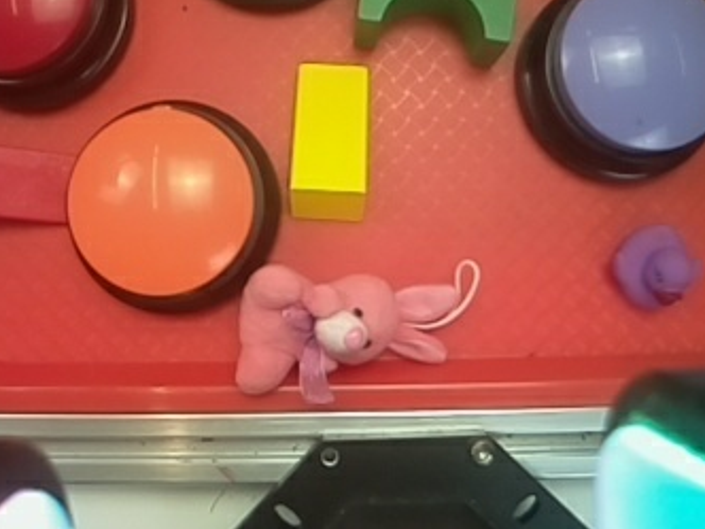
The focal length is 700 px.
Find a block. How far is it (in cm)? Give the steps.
Pixel: (330, 141)
Opposite edges: (327, 219), (333, 64)
Apparent size = √((333 - 327)² + (219 - 64)²) = 155 px
Physical size ≈ 6.4 cm
Distance from the camera = focal length · physical size / apparent size = 700 · 6.4 / 155 = 28.9 cm
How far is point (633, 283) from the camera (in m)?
0.285
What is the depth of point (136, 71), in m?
0.297
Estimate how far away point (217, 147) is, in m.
0.267
